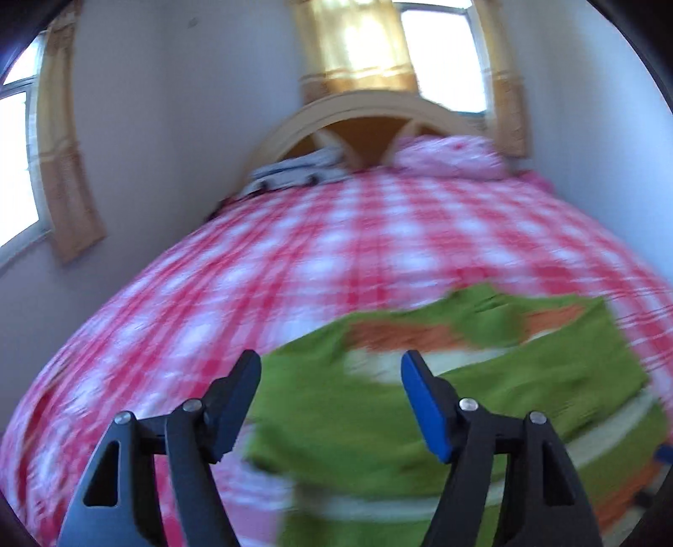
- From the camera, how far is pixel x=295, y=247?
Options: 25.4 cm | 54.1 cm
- 54.1 cm
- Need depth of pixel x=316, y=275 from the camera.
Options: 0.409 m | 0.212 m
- 0.409 m
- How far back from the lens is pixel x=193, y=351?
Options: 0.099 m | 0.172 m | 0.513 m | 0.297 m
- 0.297 m
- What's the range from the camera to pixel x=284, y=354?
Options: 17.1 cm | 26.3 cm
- 26.3 cm
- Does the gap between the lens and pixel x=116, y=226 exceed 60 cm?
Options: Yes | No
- Yes
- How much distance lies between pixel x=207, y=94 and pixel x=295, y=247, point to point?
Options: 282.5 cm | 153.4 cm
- 153.4 cm
